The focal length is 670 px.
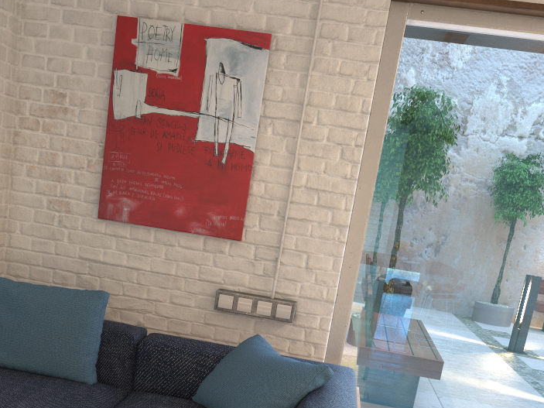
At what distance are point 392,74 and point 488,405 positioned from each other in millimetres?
1676

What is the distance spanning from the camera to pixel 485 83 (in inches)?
134

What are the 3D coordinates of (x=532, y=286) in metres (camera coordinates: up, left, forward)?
(-0.40, -1.27, 3.35)

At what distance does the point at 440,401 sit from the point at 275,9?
2053mm

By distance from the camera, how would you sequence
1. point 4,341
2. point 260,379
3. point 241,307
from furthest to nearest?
point 241,307, point 4,341, point 260,379

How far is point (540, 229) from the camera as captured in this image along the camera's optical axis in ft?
11.0

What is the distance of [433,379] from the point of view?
11.1 feet

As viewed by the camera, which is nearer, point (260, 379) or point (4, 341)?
point (260, 379)

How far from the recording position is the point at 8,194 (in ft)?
11.6

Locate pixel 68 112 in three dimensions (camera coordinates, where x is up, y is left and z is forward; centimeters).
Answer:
(45, 102, 352)

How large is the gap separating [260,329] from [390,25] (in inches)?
60.1

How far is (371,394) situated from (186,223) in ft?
4.25

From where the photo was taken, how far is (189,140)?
3413mm

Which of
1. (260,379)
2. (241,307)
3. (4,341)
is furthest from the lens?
(241,307)

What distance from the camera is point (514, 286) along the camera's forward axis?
3.36 meters

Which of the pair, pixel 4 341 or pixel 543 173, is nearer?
pixel 4 341

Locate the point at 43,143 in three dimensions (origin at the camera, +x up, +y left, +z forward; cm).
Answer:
(30, 116, 353)

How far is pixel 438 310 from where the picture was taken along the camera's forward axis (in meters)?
3.40

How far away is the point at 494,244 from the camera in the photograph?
133 inches

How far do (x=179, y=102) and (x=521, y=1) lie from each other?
1.57 metres

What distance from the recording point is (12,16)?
3480mm

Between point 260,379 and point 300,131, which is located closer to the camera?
point 260,379

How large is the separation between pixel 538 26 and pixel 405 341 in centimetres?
153
